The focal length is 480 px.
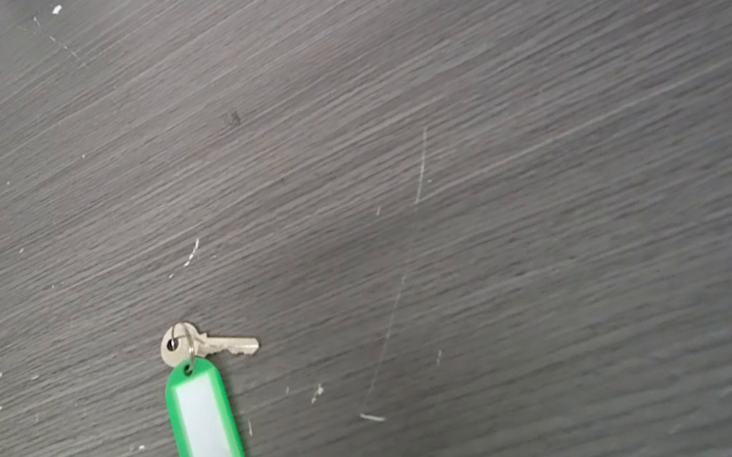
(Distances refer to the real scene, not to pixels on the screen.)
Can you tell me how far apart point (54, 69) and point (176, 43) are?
0.300 ft

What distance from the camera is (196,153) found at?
0.20 m

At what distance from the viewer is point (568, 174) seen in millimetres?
170

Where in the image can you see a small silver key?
(216, 346)

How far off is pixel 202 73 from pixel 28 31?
6.59 inches

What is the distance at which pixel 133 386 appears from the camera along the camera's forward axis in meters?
0.17

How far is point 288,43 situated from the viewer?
0.708 feet

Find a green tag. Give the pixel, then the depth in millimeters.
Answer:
(207, 443), 153 millimeters

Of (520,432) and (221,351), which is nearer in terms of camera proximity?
(520,432)

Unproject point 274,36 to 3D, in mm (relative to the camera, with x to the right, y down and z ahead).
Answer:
(-43, -83, 219)

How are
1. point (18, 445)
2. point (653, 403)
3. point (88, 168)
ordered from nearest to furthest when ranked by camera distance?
point (653, 403) < point (18, 445) < point (88, 168)

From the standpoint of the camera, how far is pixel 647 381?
14.7 cm

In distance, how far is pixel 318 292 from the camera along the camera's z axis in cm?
17.0

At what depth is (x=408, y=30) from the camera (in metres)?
0.20

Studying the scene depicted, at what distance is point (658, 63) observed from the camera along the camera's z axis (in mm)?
179

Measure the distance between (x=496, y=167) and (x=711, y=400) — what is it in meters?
0.07

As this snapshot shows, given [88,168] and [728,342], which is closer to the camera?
[728,342]

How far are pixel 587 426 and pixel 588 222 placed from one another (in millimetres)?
53

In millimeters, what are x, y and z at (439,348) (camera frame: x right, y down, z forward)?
(20, 34, 157)
